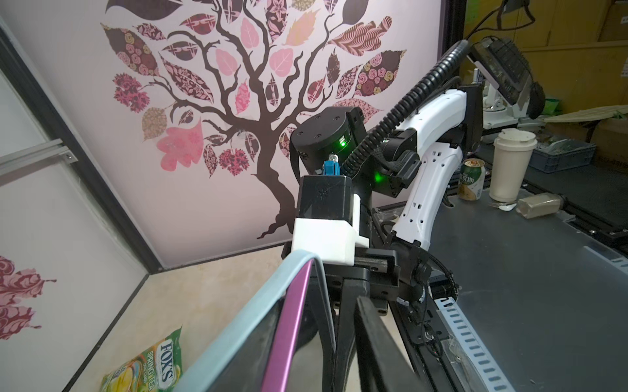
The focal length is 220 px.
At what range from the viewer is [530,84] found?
64.1 centimetres

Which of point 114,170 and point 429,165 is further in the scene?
point 114,170

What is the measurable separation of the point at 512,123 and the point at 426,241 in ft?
3.63

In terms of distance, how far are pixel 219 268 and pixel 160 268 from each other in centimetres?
28.2

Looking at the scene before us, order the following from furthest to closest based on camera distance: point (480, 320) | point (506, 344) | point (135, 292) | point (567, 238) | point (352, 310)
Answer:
1. point (135, 292)
2. point (567, 238)
3. point (480, 320)
4. point (506, 344)
5. point (352, 310)

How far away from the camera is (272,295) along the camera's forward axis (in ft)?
0.27

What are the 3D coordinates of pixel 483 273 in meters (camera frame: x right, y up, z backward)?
(0.370, -0.181, -0.488)

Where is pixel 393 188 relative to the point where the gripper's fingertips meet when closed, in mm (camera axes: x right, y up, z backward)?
(90, 50, -163)

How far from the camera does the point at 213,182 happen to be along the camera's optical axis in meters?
0.68

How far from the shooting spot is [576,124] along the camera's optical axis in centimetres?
205.1

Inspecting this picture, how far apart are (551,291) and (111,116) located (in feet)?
3.53

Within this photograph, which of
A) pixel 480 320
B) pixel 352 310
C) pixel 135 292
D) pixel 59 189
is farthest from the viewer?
pixel 135 292

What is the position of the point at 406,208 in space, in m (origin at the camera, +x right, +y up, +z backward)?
(0.173, -0.039, -0.428)

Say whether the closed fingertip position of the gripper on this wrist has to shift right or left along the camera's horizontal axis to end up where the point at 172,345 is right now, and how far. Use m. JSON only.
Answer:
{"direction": "left", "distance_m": 0.314}

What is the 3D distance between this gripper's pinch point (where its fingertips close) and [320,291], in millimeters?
15

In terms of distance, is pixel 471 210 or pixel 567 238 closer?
pixel 567 238

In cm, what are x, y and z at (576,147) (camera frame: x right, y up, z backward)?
(226.6, 31.4, -191.8)

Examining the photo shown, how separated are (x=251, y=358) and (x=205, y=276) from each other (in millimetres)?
708

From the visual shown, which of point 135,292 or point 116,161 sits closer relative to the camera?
point 116,161

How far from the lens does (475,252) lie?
0.54 meters

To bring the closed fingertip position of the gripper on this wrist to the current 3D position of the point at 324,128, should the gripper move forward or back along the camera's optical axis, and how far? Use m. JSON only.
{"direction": "forward", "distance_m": 0.112}

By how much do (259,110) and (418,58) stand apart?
0.44 m

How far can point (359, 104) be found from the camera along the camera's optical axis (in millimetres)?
613

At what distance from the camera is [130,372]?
17.04 inches

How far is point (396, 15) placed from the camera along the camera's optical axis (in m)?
0.53

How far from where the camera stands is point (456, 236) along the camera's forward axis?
1.937ft

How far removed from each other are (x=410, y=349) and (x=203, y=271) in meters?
0.59
